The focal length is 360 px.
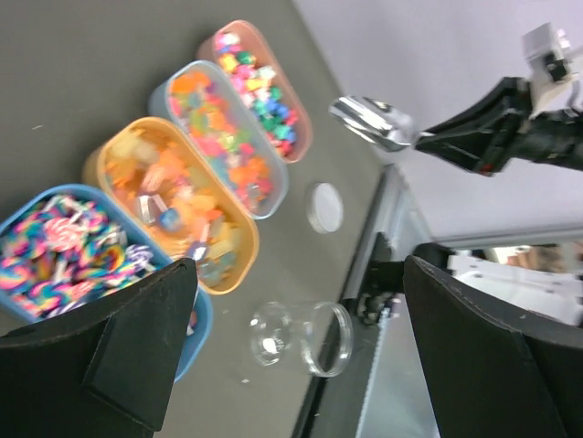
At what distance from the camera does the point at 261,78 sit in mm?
487

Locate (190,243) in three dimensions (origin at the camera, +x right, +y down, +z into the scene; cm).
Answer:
(-10.7, 2.6, 38.2)

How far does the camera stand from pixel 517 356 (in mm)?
69

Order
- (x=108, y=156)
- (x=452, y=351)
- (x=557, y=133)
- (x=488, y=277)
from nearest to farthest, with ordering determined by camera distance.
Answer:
(x=452, y=351) < (x=108, y=156) < (x=557, y=133) < (x=488, y=277)

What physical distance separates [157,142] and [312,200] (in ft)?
0.926

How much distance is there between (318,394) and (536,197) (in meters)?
0.665

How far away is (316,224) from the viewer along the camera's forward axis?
0.586 m

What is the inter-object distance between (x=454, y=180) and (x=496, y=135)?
49.3 centimetres

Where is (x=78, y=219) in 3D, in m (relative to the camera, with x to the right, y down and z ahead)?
(-0.169, 0.000, 0.283)

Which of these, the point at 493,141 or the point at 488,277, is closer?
the point at 493,141

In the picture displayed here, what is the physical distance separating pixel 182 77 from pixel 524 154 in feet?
1.288

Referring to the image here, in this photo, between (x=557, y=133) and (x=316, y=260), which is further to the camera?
(x=316, y=260)

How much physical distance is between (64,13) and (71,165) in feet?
0.467

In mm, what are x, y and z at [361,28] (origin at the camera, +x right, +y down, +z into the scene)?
(132, -359, 668)

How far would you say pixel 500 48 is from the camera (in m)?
0.607

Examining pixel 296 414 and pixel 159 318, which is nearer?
pixel 159 318

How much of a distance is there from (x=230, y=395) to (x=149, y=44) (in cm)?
40.8

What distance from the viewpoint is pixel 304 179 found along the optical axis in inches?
22.92

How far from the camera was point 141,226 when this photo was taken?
316mm

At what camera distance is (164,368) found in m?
0.116

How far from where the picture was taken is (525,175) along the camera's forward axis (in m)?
0.774

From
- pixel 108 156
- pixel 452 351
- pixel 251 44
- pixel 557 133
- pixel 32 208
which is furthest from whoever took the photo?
pixel 251 44

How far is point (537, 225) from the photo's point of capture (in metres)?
0.859
